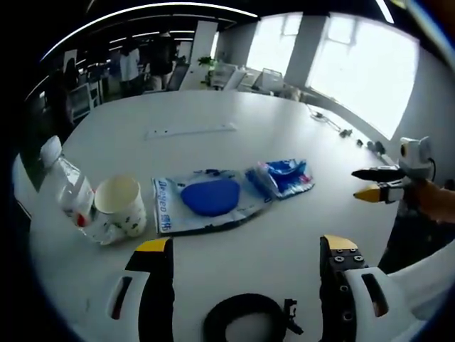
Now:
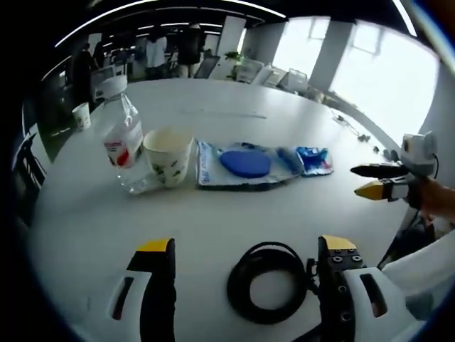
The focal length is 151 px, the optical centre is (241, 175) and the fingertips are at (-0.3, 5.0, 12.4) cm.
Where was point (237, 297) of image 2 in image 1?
[213, 341]
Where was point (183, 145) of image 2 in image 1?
[130, 201]
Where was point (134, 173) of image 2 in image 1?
[96, 228]
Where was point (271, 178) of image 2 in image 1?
[240, 212]
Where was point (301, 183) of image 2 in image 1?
[277, 208]
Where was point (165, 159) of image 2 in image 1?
[117, 217]
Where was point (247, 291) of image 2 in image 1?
[223, 337]
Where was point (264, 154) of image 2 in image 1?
[231, 181]
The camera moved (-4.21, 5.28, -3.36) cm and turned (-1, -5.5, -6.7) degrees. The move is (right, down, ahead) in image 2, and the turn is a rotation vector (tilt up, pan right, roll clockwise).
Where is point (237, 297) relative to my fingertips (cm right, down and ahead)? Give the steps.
In image 1: (213, 341)
Lens distortion: too large to triangulate
Depth: about 13.6 cm
Right of the camera: about -0.6 cm
Down from the camera: about 14.4 cm
Offset = (right, down, depth) - fingertips = (-0.6, 14.4, 13.6) - (-0.3, 5.0, 12.4) = (-0.3, 9.4, 1.2) cm
Would the fingertips close on that exact spot? no
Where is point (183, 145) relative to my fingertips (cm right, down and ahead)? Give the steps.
In image 1: (130, 201)
Lens distortion: too large to triangulate
Depth: about 20.1 cm
Right of the camera: about -8.3 cm
Down from the camera: about -4.3 cm
Offset = (right, down, depth) - fingertips = (-8.3, -4.3, 20.1) - (-0.3, 5.0, 12.4) = (-8.0, -9.3, 7.7) cm
Would the fingertips close on that exact spot? no
